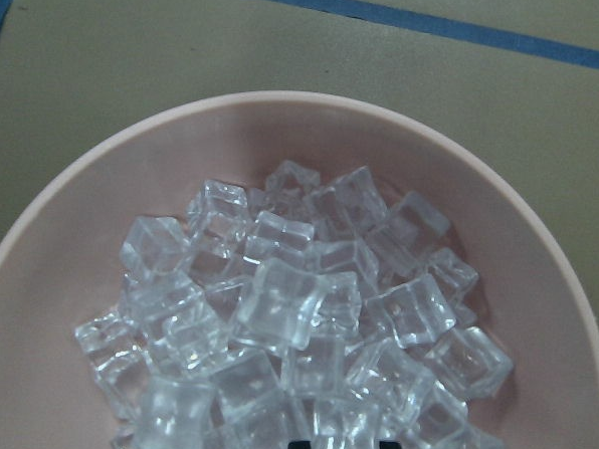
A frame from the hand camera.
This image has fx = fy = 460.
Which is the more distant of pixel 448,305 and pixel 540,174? That would be pixel 540,174.
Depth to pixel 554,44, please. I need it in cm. 25 cm.
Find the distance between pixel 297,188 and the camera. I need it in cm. Somewhere near 19 cm.
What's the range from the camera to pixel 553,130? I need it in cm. Depth: 24 cm.
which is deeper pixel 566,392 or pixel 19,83 Pixel 19,83.
